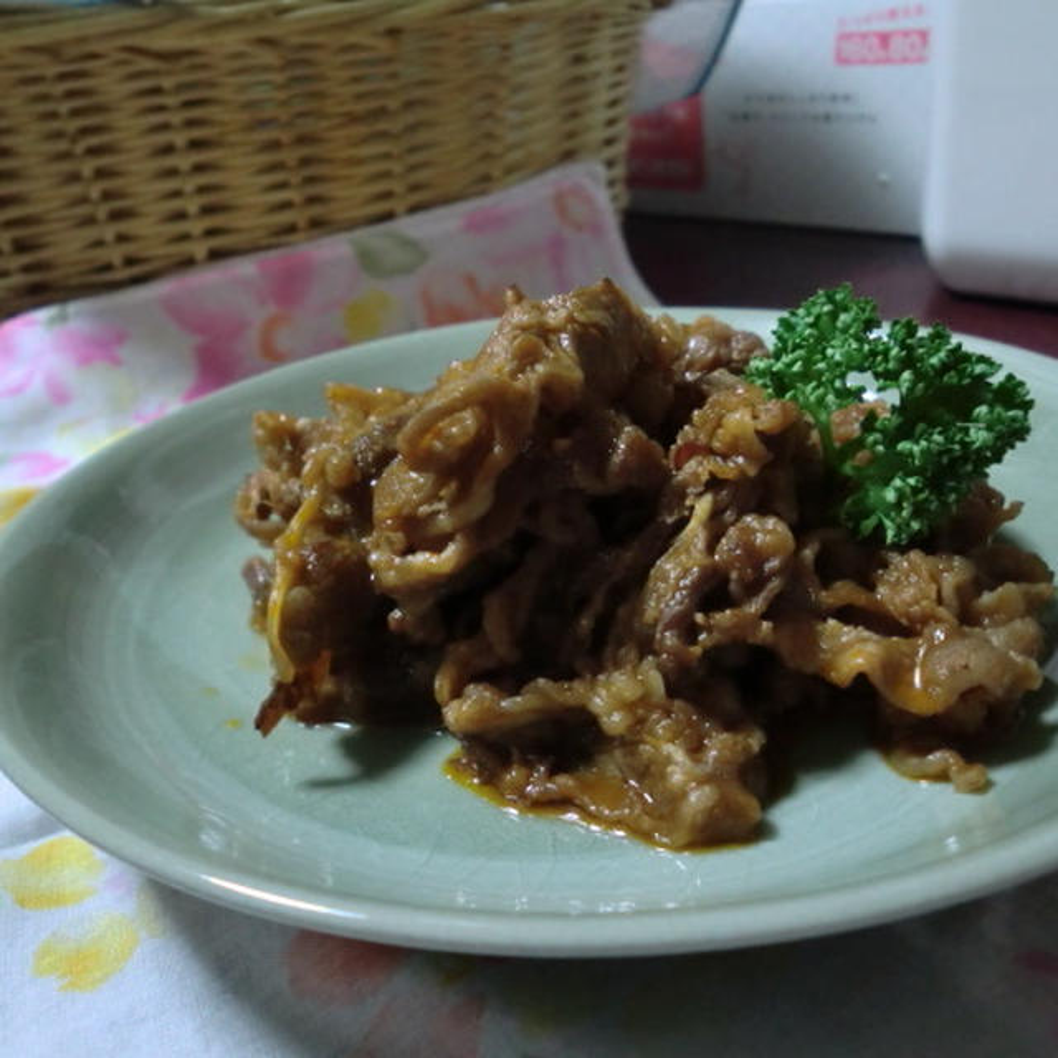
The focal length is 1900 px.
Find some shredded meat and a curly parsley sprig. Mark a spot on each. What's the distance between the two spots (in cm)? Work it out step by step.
Shredded meat: at (619, 579), depth ≈ 34.0 cm
Curly parsley sprig: at (915, 417), depth ≈ 34.3 cm
Gap across the image ≈ 6.1 cm
Depth gap = 34.3 − 34.0 = 0.3 cm
Distance = √(gap across the image² + depth gap²) = √(6.1² + 0.3²) = 6.1 cm
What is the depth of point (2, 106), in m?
0.46
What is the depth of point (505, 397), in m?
0.33
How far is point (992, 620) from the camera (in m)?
0.33
